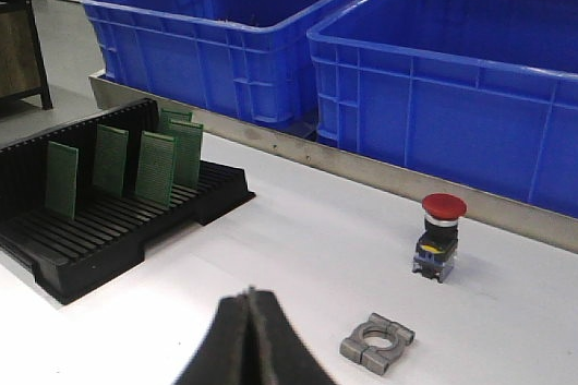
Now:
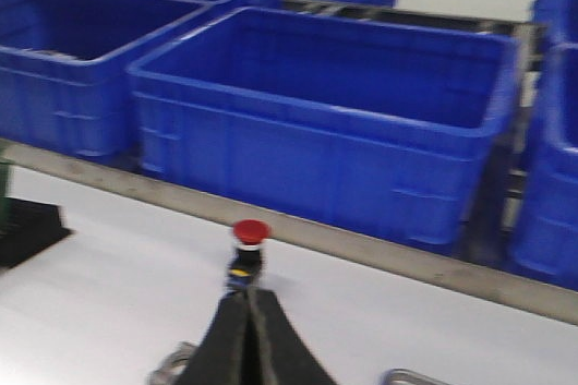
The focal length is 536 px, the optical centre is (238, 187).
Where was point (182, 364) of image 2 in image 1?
[375, 336]
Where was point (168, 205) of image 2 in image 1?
[343, 173]
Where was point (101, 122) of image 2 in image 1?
[279, 89]
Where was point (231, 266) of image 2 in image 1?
[421, 242]
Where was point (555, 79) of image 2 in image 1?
out of view
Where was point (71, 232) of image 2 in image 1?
[255, 196]
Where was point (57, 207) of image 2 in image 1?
[242, 171]
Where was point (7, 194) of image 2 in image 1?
[198, 156]
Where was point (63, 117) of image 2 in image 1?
[243, 84]
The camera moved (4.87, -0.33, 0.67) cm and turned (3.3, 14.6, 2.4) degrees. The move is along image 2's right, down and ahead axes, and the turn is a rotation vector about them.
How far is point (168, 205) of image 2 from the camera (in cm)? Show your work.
In image 1: (343, 173)
Lens distortion: small
Without the rotation = (343, 173) rotated by (-3.3, -14.6, -2.4) degrees = (205, 203)
Disparity in x = 205 − 168 = 37 px
Pixels from centre = 205 − 238 = -33 px
Depth = (focal length × move right − pixels from centre × move ahead) / disparity = (536 × 4.87 − (-33) × 0.67) / 37 = (2610.32 − (-22.11)) / 37 = 2632.43 / 37 = 71.1 cm
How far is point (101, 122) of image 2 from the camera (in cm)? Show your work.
In image 1: (279, 89)
Lens distortion: small
Without the rotation = (279, 89) rotated by (-3.3, -14.6, -2.4) degrees = (138, 121)
Disparity in x = 138 − 101 = 37 px
Pixels from centre = 138 − 238 = -100 px
Depth = (focal length × move right − pixels from centre × move ahead) / disparity = (536 × 4.87 − (-100) × 0.67) / 37 = (2610.32 − (-67)) / 37 = 2677.32 / 37 = 72.4 cm
